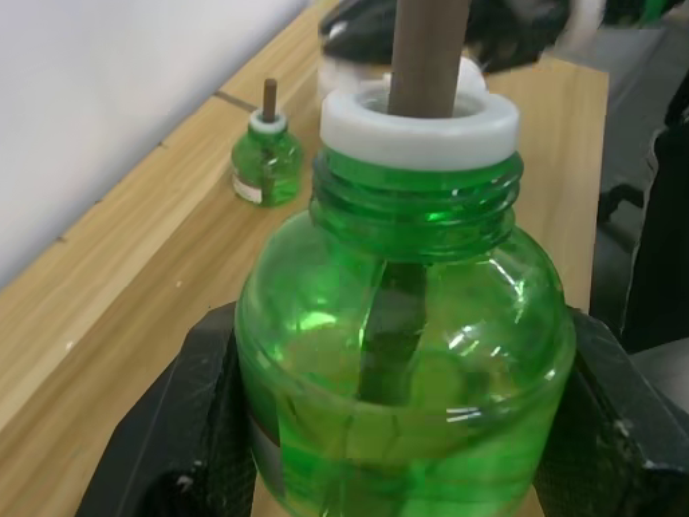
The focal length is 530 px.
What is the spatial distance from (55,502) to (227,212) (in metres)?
0.188

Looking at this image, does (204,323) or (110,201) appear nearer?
(204,323)

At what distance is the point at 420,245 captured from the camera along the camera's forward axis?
0.062 m

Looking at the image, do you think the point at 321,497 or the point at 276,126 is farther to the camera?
the point at 276,126

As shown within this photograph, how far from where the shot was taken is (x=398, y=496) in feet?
0.219

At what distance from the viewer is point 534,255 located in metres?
0.071

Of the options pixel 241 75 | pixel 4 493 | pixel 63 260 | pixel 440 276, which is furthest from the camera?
pixel 241 75

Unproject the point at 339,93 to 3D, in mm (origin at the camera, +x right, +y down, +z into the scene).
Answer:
(-1, -21, 66)

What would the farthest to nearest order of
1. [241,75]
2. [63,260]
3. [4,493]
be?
[241,75]
[63,260]
[4,493]

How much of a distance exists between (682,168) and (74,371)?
3.054 ft

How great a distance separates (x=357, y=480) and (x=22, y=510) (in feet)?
0.730

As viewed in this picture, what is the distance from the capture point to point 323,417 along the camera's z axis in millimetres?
63

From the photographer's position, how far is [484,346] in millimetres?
64

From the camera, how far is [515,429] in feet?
0.211

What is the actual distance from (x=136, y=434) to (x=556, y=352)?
5.3cm

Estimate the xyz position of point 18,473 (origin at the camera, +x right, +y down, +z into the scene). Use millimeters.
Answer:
(-146, 96, 229)

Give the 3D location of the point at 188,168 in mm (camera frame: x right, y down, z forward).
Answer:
(-109, -63, 369)

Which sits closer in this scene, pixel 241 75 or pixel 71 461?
pixel 71 461

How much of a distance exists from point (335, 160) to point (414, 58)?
0.015m

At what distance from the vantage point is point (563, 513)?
0.072 metres

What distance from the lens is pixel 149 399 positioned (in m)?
0.065

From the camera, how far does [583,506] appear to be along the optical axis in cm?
6.7

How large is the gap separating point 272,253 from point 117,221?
0.294 metres
